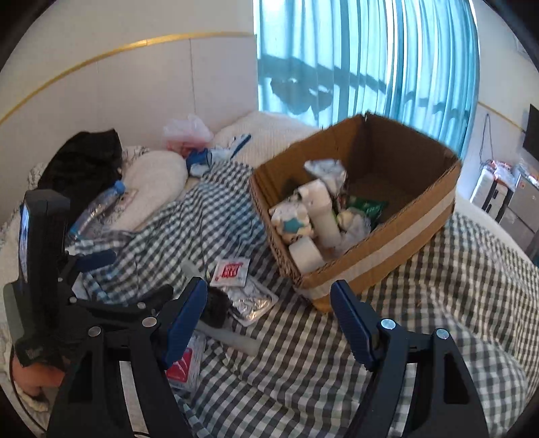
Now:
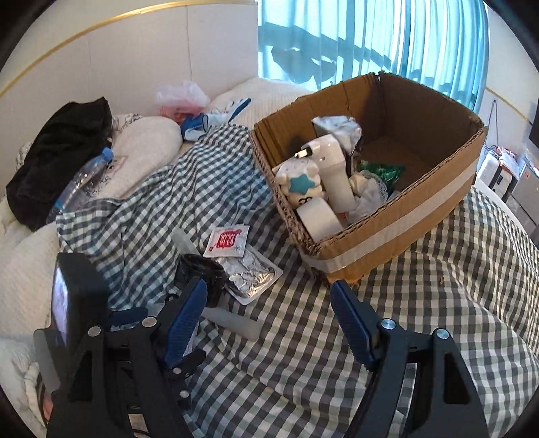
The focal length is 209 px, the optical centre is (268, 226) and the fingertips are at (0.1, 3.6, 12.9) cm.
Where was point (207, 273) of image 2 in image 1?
[213, 300]
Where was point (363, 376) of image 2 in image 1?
[345, 384]
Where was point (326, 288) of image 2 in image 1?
[316, 312]
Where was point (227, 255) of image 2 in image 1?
[230, 284]
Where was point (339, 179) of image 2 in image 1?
[326, 218]
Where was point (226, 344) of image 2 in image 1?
[230, 359]
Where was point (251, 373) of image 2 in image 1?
[250, 382]
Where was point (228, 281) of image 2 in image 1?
[231, 306]
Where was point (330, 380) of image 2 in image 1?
[316, 387]
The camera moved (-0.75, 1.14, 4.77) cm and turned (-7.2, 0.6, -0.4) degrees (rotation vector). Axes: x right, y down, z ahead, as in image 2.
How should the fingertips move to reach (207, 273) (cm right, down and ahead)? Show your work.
Match in image 1: (213, 300)
Lens distortion: small
Without the rotation = (213, 300) rotated by (7.2, -0.6, 0.4) degrees = (212, 271)
Disparity in x = 212 − 207 = 5 px, too small to triangulate
Depth by eye ≈ 23.6 cm
Right of the camera ≈ -7.3 cm
Down from the camera ≈ 5.6 cm
From the fingertips = (right, down, depth) − fingertips = (-7.3, 5.6, 23.6) − (0.1, 3.6, 12.9) = (-7.4, 2.0, 10.7) cm
Between the fingers? no
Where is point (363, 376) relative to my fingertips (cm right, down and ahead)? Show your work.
Match in image 1: (345, 384)
Lens distortion: too large to triangulate
Depth by eye ≈ 13.9 cm
Right of the camera ≈ 8.7 cm
Down from the camera ≈ 13.7 cm
From the fingertips = (right, down, depth) − fingertips = (8.7, 13.7, 13.9) − (0.1, 3.6, 12.9) = (8.6, 10.1, 1.0) cm
Between the fingers? no
